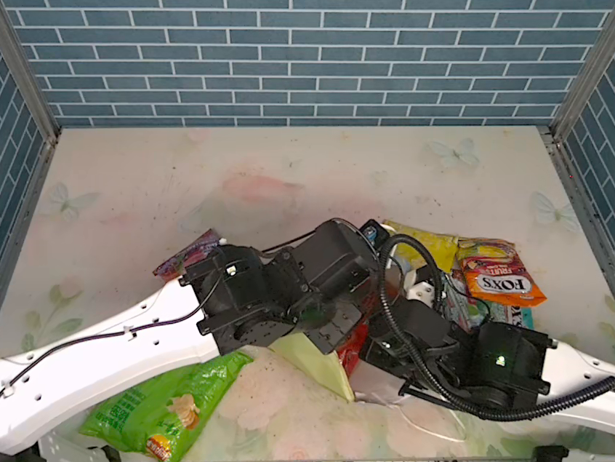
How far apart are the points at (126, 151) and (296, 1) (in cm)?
50.5
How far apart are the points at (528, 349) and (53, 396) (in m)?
0.428
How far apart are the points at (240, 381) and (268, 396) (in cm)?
5.2
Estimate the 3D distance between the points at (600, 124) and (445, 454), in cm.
76.0
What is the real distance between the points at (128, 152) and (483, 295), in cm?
79.2
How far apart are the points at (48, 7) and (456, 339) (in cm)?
93.3
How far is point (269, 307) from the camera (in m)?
0.442
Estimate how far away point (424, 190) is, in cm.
113.5
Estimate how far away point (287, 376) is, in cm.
87.9
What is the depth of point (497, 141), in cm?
121.9
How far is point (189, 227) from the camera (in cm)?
106.5
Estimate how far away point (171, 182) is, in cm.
114.4
